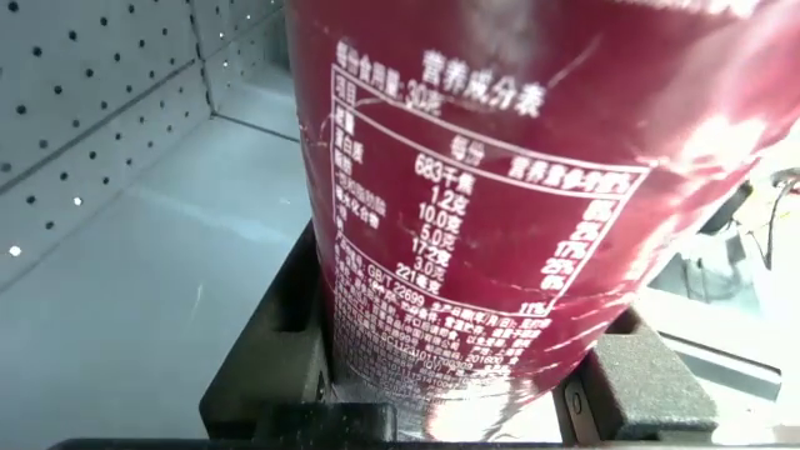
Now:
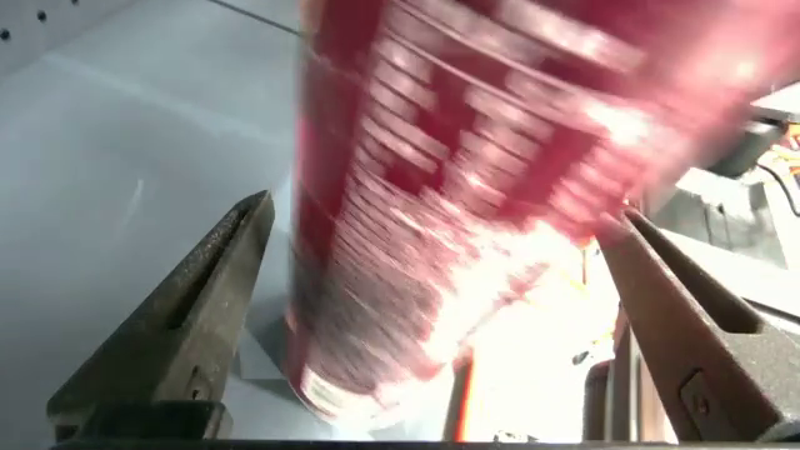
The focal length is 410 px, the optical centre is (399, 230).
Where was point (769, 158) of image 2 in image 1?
[743, 212]
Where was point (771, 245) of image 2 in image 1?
[748, 295]
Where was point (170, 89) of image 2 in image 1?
[217, 206]
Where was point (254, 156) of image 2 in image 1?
[280, 256]
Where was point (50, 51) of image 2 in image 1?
[132, 185]
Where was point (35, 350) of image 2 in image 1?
[132, 418]
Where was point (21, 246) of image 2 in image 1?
[120, 341]
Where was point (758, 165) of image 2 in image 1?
[733, 220]
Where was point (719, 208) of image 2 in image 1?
[698, 263]
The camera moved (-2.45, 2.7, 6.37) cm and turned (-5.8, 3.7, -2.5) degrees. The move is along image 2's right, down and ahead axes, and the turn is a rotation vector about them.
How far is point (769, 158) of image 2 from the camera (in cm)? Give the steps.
In image 1: (743, 212)
Lens distortion: small
Without the rotation = (743, 212) rotated by (5.8, -3.7, 2.5) degrees = (704, 186)
Parallax in x = 704 − 769 = -65 px
Pixels from centre = 704 − 399 = 305 px
Depth = (focal length × move right − pixels from centre × move ahead) ÷ parallax = (410 × (-2.45) − 305 × 6.37) ÷ (-65) = (-1004.5 − 1942.85) ÷ (-65) = -2947.35 ÷ (-65) = 45.3 cm
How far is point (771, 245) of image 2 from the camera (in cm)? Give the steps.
In image 1: (748, 295)
Lens distortion: small
Without the rotation = (748, 295) rotated by (5.8, -3.7, 2.5) degrees = (699, 264)
Parallax in x = 699 − 771 = -72 px
Pixels from centre = 699 − 399 = 300 px
Depth = (focal length × move right − pixels from centre × move ahead) ÷ parallax = (410 × (-2.45) − 300 × 6.37) ÷ (-72) = (-1004.5 − 1911) ÷ (-72) = -2915.5 ÷ (-72) = 40.5 cm
